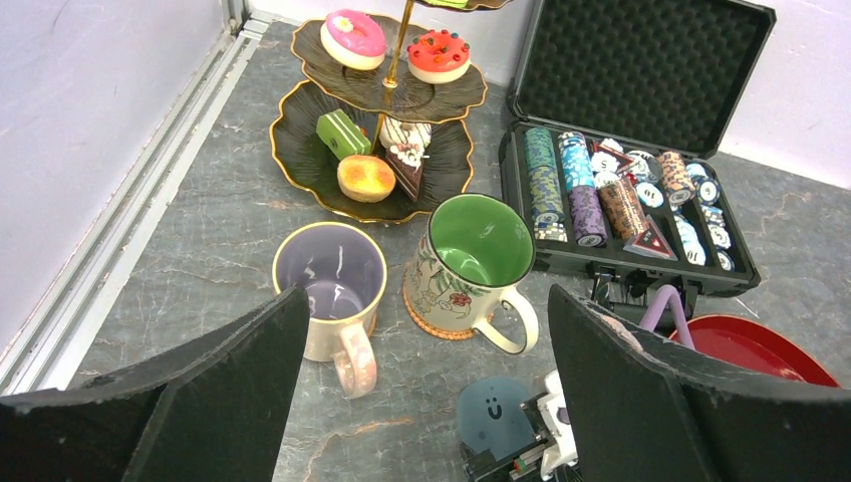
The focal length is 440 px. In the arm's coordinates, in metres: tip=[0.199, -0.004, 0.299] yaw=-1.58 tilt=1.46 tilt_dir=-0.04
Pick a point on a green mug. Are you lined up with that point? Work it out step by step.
Green mug: pixel (474, 250)
Where the gripper would land if lowered straight down: (350, 436)
Gap right in the picture ≈ 0.114 m
Gap up in the picture ≈ 0.187 m
Picture right, in the arm's axes = (cos(yaw), sin(yaw)) = (cos(-1.58), sin(-1.58)) = (-0.009, -1.000)
Picture up, in the arm's axes = (-sin(yaw), cos(yaw)) = (1.000, -0.009)
Move = gap right · picture right + gap up · picture up = 0.114 · (-0.009, -1.000) + 0.187 · (1.000, -0.009) = (0.186, -0.116) m
New position = tip + move = (0.199, -0.004) + (0.186, -0.116) = (0.385, -0.120) m
Distance to move = √(0.186² + (-0.116)²) = 0.219 m
Lined up (within 0.02 m)? 0.219 ≥ 0.02, so no
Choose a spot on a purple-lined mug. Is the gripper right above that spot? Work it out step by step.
Purple-lined mug: pixel (329, 261)
Where the gripper would land if lowered straight down: (350, 436)
Gap right in the picture ≈ -0.038 m
Gap up in the picture ≈ 0.133 m
Picture right, in the arm's axes = (cos(yaw), sin(yaw)) = (cos(-1.58), sin(-1.58)) = (-0.009, -1.000)
Picture up, in the arm's axes = (-sin(yaw), cos(yaw)) = (1.000, -0.009)
Move = gap right · picture right + gap up · picture up = -0.038 · (-0.009, -1.000) + 0.133 · (1.000, -0.009) = (0.133, 0.037) m
New position = tip + move = (0.199, -0.004) + (0.133, 0.037) = (0.332, 0.033) m
Distance to move = √(0.133² + 0.037²) = 0.138 m
Lined up (within 0.02 m)? 0.138 ≥ 0.02, so no
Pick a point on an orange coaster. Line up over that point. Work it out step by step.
Orange coaster: pixel (451, 335)
Where the gripper would land if lowered straight down: (350, 436)
Gap right in the picture ≈ 0.095 m
Gap up in the picture ≈ 0.101 m
Picture right, in the arm's axes = (cos(yaw), sin(yaw)) = (cos(-1.58), sin(-1.58)) = (-0.009, -1.000)
Picture up, in the arm's axes = (-sin(yaw), cos(yaw)) = (1.000, -0.009)
Move = gap right · picture right + gap up · picture up = 0.095 · (-0.009, -1.000) + 0.101 · (1.000, -0.009) = (0.100, -0.096) m
New position = tip + move = (0.199, -0.004) + (0.100, -0.096) = (0.299, -0.100) m
Distance to move = √(0.100² + (-0.096)²) = 0.139 m
Lined up before the move (within 0.02 m)? 0.139 ≥ 0.02, so no
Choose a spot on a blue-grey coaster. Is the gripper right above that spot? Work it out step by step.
Blue-grey coaster: pixel (492, 421)
Where the gripper would land if lowered straight down: (350, 436)
Gap right in the picture ≈ 0.136 m
Gap up in the picture ≈ 0.018 m
Picture right, in the arm's axes = (cos(yaw), sin(yaw)) = (cos(-1.58), sin(-1.58)) = (-0.009, -1.000)
Picture up, in the arm's axes = (-sin(yaw), cos(yaw)) = (1.000, -0.009)
Move = gap right · picture right + gap up · picture up = 0.136 · (-0.009, -1.000) + 0.018 · (1.000, -0.009) = (0.017, -0.136) m
New position = tip + move = (0.199, -0.004) + (0.017, -0.136) = (0.216, -0.140) m
Distance to move = √(0.017² + (-0.136)²) = 0.137 m
Lined up (within 0.02 m)? 0.137 ≥ 0.02, so no
